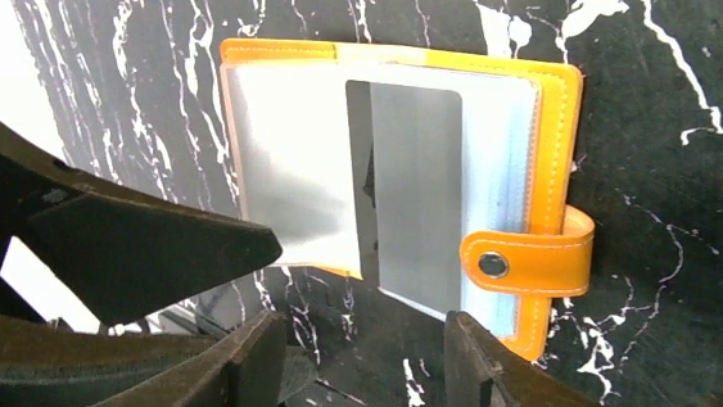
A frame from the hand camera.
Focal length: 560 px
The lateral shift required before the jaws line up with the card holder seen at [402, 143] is 0.5 inches to the right.
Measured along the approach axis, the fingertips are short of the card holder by 3.2 inches.
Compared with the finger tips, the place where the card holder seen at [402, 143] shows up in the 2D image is higher.
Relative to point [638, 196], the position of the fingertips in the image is lower.
